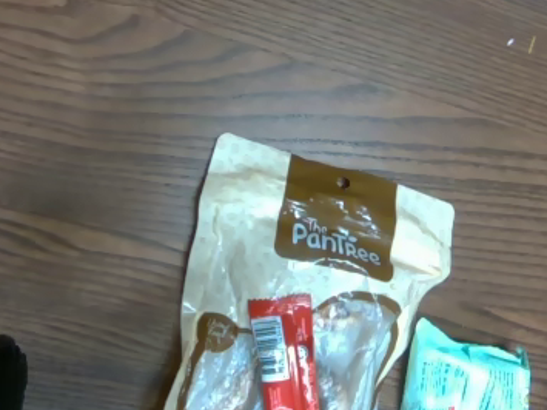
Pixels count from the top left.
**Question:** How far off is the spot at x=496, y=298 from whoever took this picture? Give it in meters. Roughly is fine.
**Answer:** 0.32 meters

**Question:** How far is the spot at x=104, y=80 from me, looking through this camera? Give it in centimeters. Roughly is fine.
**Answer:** 27 centimeters

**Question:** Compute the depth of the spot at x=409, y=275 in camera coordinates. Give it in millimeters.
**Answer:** 286 millimeters

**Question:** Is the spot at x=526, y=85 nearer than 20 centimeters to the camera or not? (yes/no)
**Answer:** No

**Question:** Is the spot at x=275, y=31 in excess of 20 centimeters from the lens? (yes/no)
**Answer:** Yes

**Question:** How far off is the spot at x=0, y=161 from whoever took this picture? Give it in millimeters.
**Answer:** 263 millimeters

